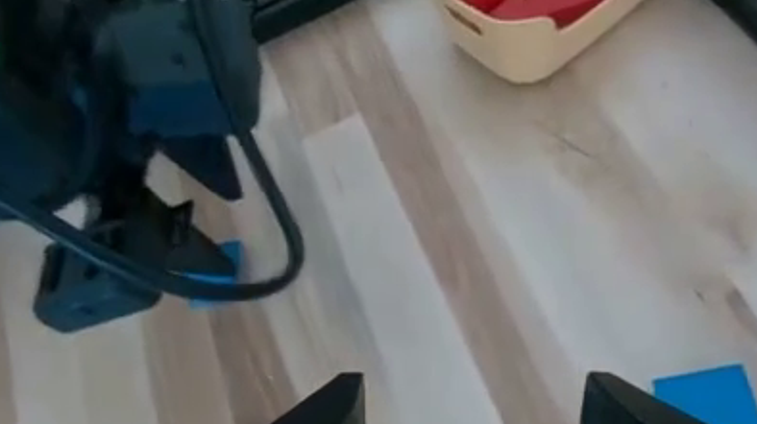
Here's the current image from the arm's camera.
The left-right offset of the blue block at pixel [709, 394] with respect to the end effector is 11.4 centimeters to the right.
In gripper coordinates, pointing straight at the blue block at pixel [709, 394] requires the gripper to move down.
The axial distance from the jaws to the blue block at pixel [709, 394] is 13.9 centimeters.
